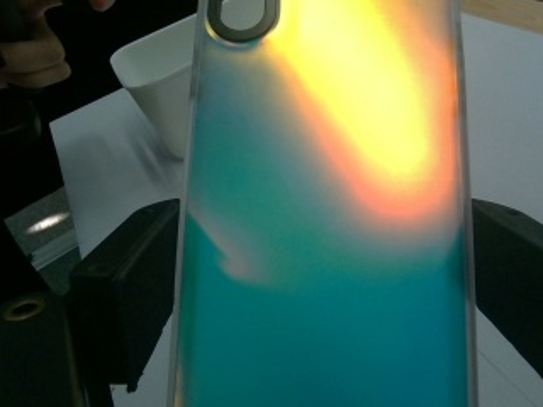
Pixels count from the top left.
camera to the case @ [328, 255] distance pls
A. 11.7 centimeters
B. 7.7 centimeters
B
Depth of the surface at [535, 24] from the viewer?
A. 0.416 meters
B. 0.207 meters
A
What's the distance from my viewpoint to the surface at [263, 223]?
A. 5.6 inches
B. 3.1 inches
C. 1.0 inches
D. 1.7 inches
B
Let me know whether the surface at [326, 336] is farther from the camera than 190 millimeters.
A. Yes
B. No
B
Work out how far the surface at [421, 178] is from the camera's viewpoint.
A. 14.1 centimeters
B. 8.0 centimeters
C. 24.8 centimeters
B
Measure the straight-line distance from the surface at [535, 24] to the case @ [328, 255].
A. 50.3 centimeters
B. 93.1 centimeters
A
